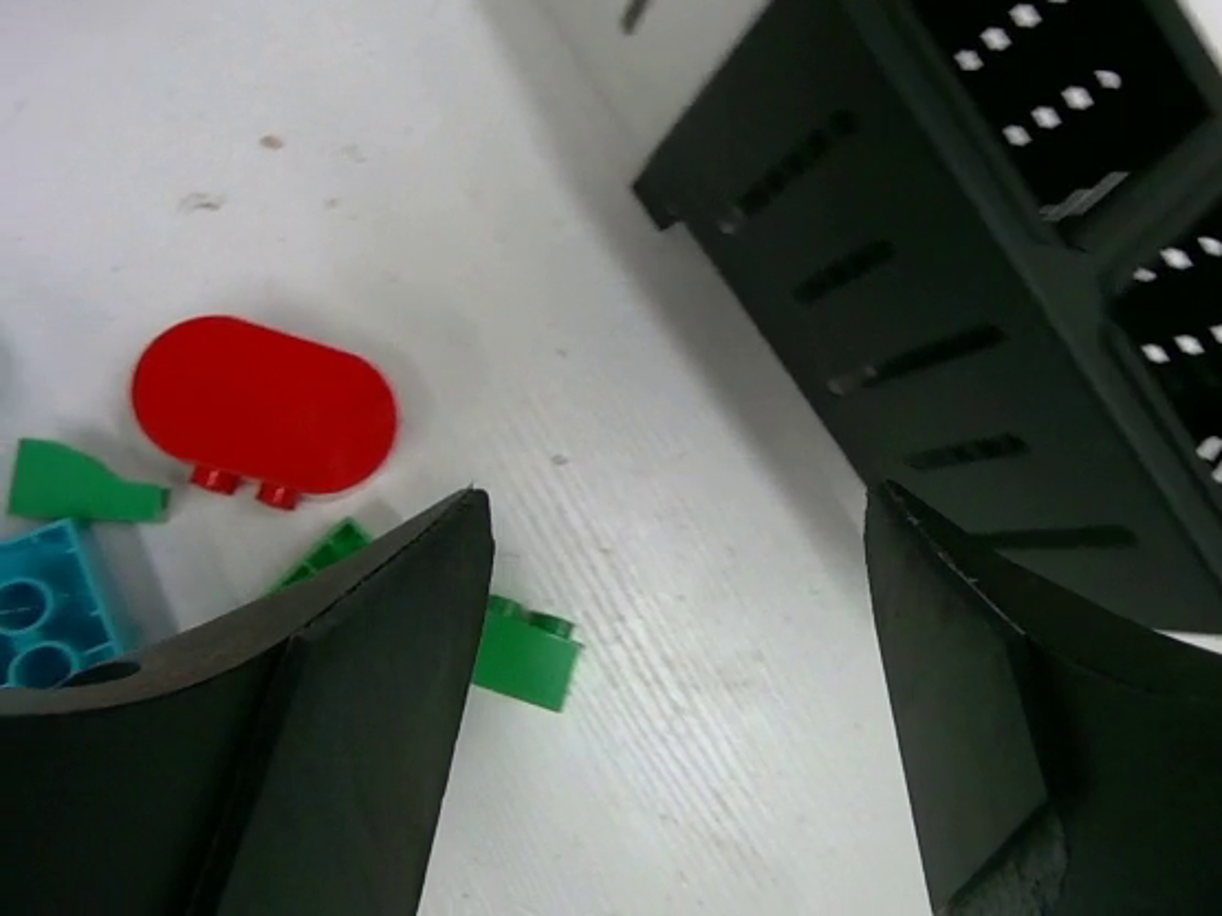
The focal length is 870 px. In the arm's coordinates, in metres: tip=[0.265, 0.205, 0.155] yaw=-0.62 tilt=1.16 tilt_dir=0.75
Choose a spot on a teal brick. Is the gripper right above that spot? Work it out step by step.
Teal brick: pixel (49, 611)
Where the gripper would land: (519, 554)
Offset right in the picture ≈ -0.115 m
Offset up in the picture ≈ -0.017 m
Picture right, in the arm's axes = (cos(yaw), sin(yaw)) = (cos(-0.62), sin(-0.62)) = (0.814, -0.581)
Picture up, in the arm's axes = (-sin(yaw), cos(yaw)) = (0.581, 0.814)
Move = offset right * picture right + offset up * picture up = -0.115 * (0.814, -0.581) + (-0.017) * (0.581, 0.814) = (-0.103, 0.053) m
Goal = tip + move = (0.265, 0.205) + (-0.103, 0.053) = (0.162, 0.258) m
Length of the move = sqrt((-0.103)^2 + 0.053^2) = 0.116 m
Lined up (within 0.02 m)? 0.116 >= 0.02, so no
